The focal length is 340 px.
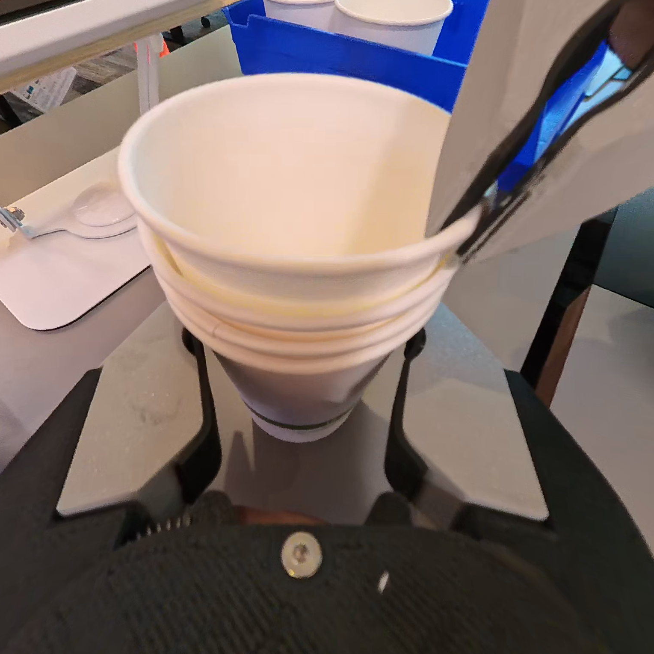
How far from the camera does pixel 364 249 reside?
0.422 feet

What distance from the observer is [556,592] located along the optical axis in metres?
0.05

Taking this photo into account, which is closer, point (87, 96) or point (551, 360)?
point (551, 360)

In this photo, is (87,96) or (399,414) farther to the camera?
(87,96)

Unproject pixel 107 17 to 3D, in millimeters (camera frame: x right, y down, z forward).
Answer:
(-109, -153, 158)

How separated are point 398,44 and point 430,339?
25.7 centimetres

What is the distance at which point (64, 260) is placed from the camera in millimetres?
265

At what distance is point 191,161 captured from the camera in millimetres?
99

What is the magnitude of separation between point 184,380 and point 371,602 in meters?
0.06

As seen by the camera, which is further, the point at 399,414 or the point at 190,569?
the point at 399,414

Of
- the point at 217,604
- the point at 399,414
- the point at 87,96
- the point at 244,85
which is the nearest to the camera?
the point at 217,604

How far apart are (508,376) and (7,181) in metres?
0.47

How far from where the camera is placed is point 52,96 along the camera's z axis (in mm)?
1671

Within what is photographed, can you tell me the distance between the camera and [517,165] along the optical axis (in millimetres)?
253

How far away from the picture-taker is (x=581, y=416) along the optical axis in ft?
0.69

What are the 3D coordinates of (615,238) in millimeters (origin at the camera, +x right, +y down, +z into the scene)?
(227, -71, 286)

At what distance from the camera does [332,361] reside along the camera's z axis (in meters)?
0.08

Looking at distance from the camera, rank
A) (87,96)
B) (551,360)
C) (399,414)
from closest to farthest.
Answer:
1. (399,414)
2. (551,360)
3. (87,96)

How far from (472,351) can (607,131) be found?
0.06 metres

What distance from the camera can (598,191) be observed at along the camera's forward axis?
0.06m

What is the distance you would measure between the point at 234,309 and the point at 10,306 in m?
0.28

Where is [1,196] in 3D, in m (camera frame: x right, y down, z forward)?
(-0.318, -0.128, 0.311)

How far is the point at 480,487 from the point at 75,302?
28.4cm
